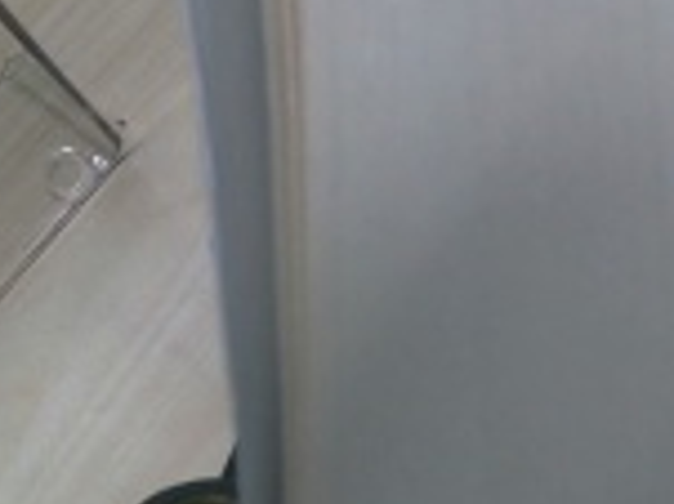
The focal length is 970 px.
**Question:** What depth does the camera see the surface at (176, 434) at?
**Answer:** 30.7 centimetres

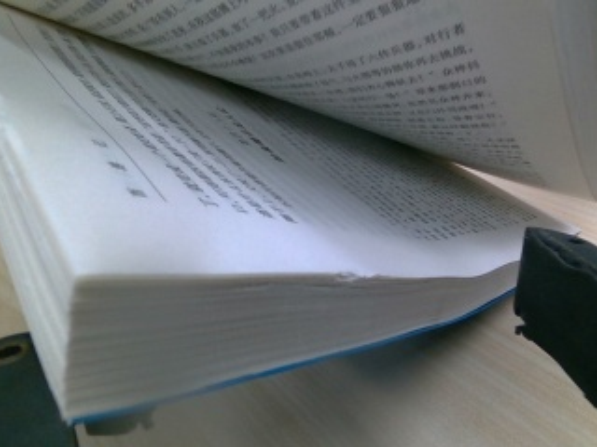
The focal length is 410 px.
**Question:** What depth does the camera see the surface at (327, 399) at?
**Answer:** 16.2 centimetres

